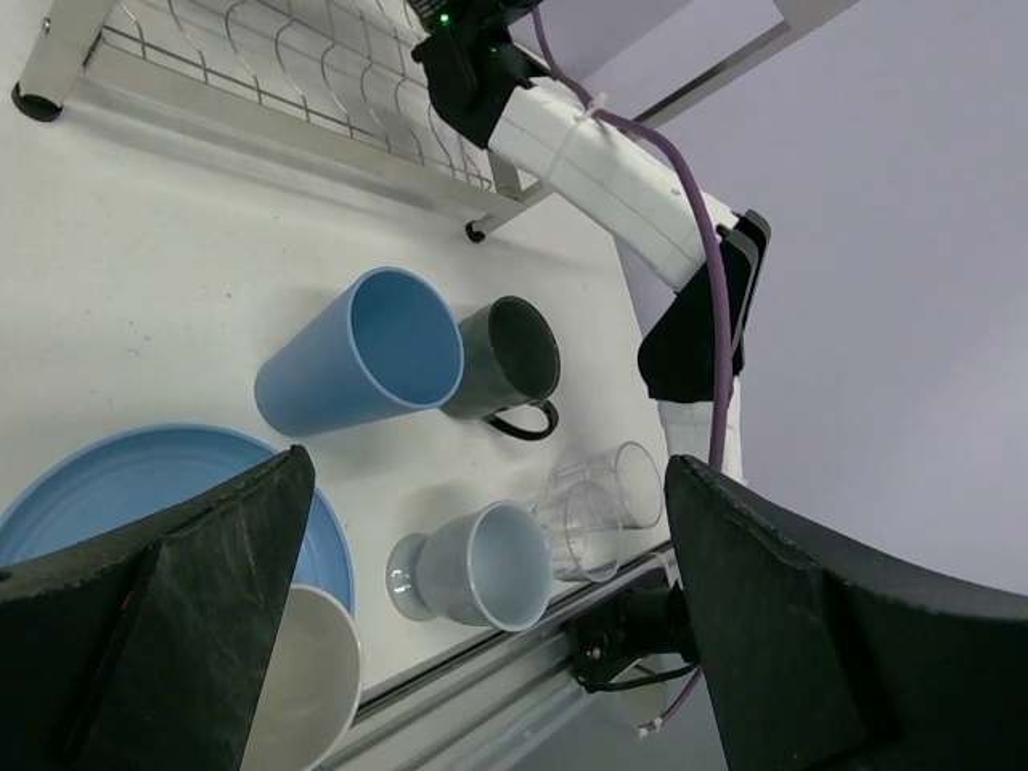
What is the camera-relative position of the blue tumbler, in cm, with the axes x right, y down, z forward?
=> [-9.0, -2.4, 42.9]
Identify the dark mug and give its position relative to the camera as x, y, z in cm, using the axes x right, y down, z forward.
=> [0.0, -3.0, 53.8]
